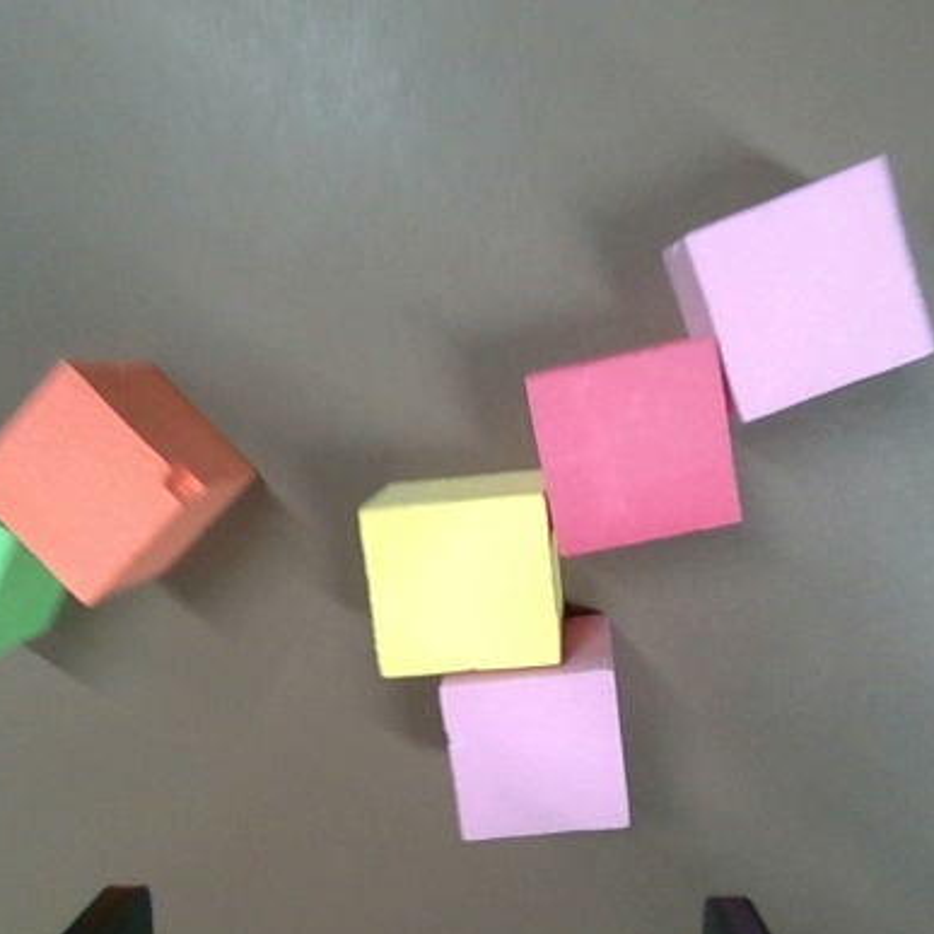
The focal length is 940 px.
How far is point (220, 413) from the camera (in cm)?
36.5
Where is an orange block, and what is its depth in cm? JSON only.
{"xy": [107, 471], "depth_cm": 31.0}
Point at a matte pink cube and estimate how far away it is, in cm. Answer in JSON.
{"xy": [633, 428], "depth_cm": 29.6}
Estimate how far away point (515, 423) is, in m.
0.36
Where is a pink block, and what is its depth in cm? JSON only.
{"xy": [804, 288], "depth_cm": 28.0}
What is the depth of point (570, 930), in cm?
41.2
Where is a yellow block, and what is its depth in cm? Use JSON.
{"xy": [462, 561], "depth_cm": 31.1}
